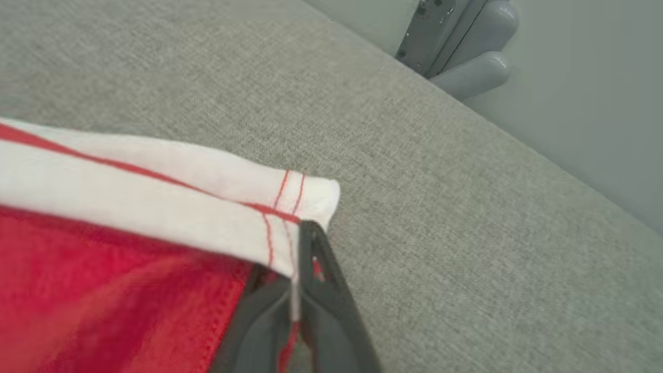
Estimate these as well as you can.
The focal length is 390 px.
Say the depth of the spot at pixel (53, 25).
It's about 0.146 m away.
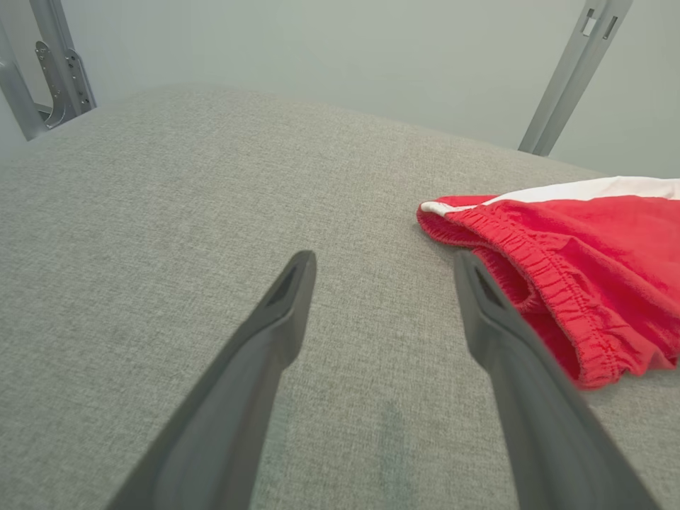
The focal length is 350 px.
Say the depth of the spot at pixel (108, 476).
It's about 0.136 m away.
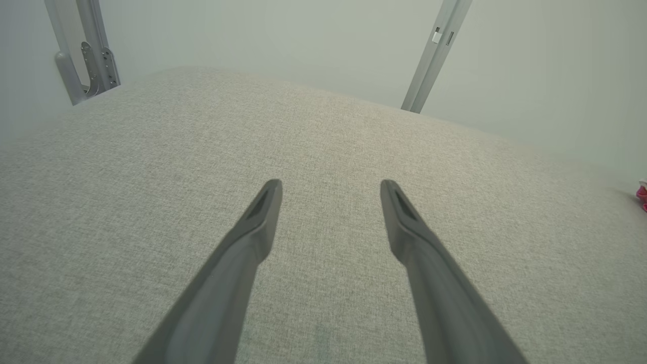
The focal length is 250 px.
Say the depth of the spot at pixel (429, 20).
It's about 0.633 m away.
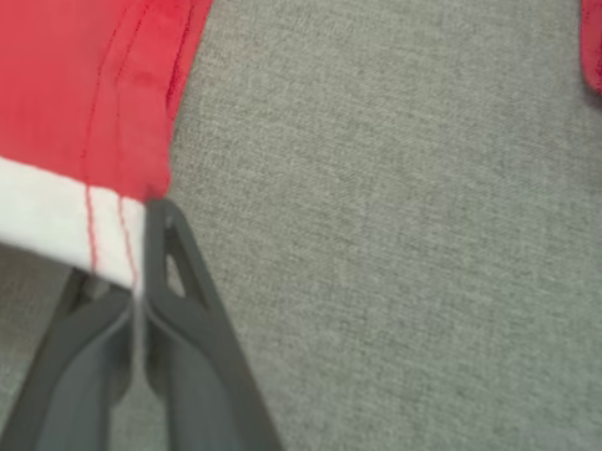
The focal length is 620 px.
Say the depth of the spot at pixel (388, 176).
It's about 0.172 m away.
